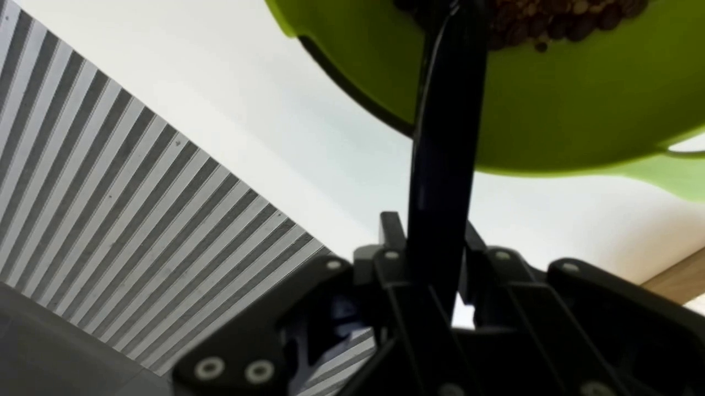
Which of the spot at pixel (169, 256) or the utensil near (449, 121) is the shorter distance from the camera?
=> utensil near (449, 121)
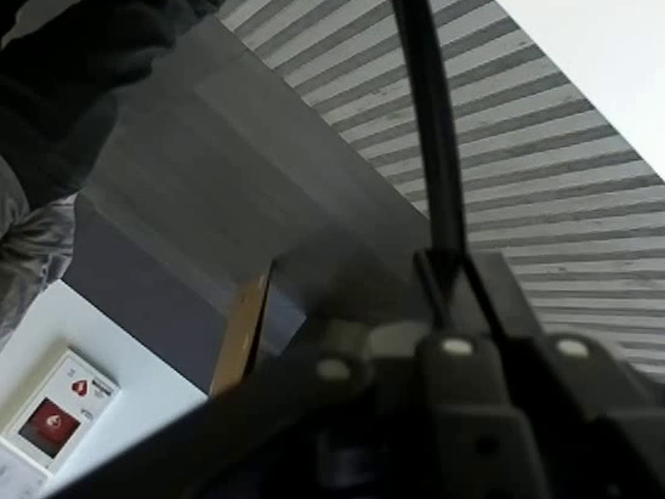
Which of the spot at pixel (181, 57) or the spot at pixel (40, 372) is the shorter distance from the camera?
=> spot at pixel (181, 57)
